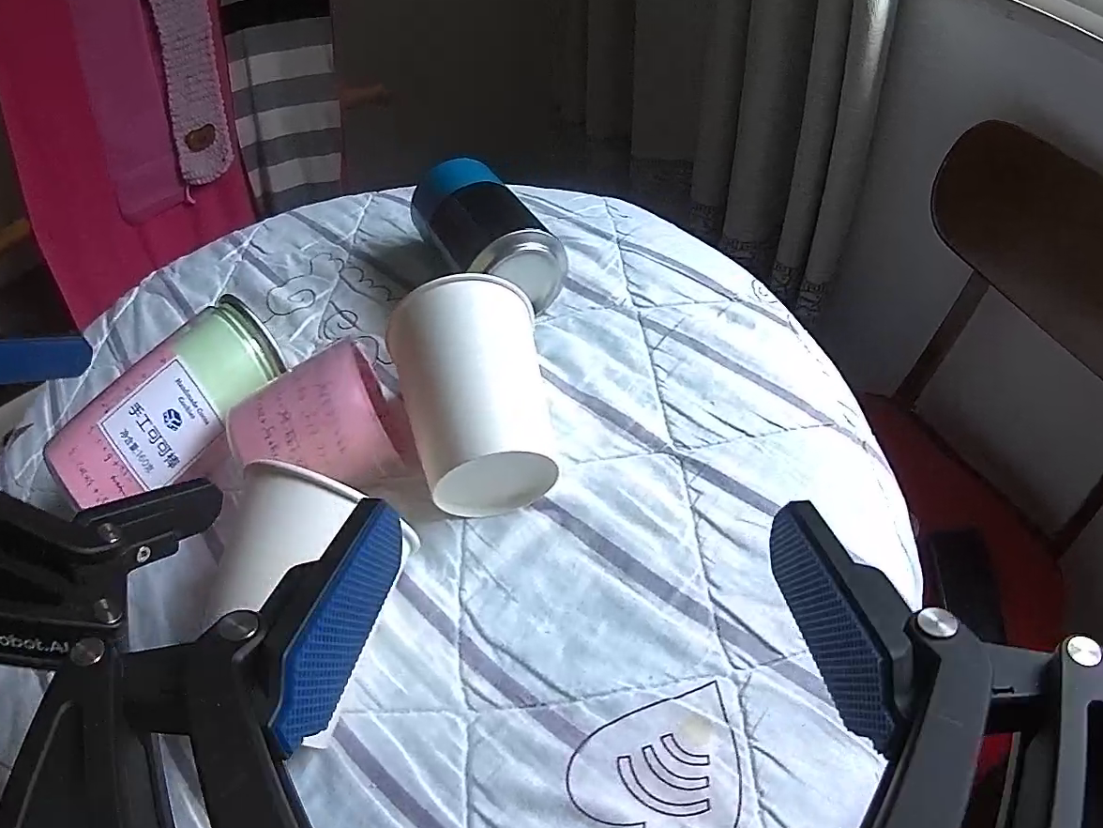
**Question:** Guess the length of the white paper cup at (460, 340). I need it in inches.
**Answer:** 4.0

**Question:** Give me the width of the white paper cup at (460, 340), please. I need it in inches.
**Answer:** 2.2

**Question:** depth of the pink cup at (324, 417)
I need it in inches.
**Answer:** 8.5

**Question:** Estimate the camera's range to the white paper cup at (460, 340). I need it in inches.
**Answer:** 9.1

